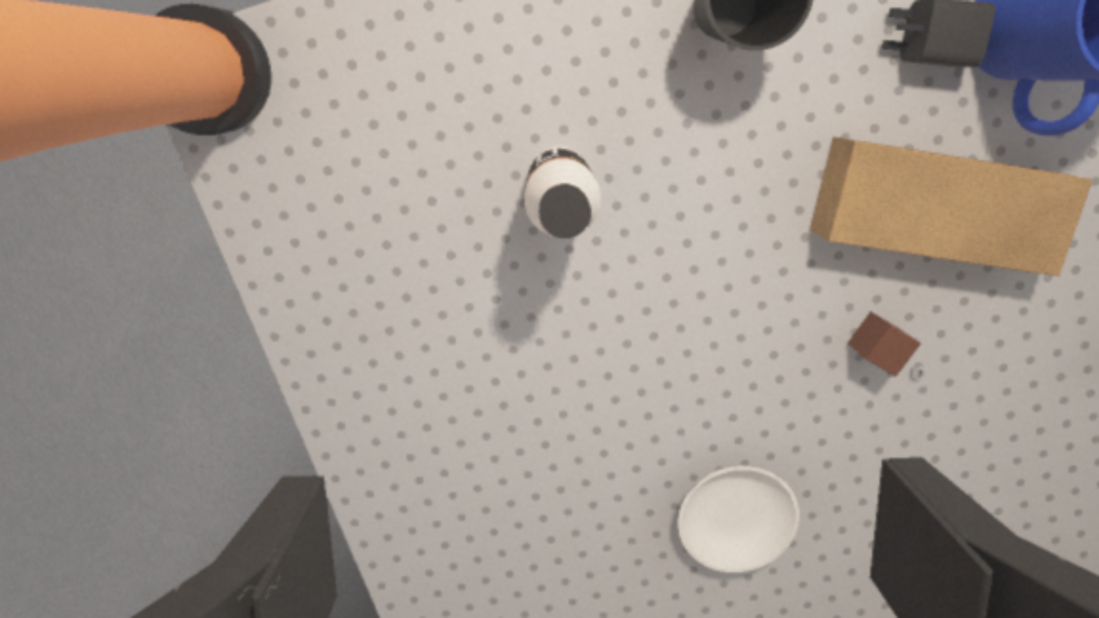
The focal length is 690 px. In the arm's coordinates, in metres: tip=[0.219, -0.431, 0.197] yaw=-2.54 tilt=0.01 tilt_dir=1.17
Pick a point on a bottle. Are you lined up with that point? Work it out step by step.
Bottle: pixel (561, 195)
Going straight down, the gripper lands at: (560, 212)
Gap right in the image ~ 0.002 m
Gap up in the image ~ 0.010 m
Image right, in the arm's axes = (cos(yaw), sin(yaw)) = (cos(-2.54), sin(-2.54)) = (-0.824, -0.566)
Image up, in the arm's axes = (-sin(yaw), cos(yaw)) = (0.566, -0.824)
Move = gap right * image right + gap up * image up = 0.002 * (-0.824, -0.566) + 0.010 * (0.566, -0.824) = (0.004, -0.009) m
Target = tip + move = (0.219, -0.431) + (0.004, -0.009) = (0.223, -0.440) m
Distance to move = sqrt(0.004**2 + (-0.009)**2) = 0.010 m
Lined up (within 0.02 m)? 0.010 < 0.02, so yes
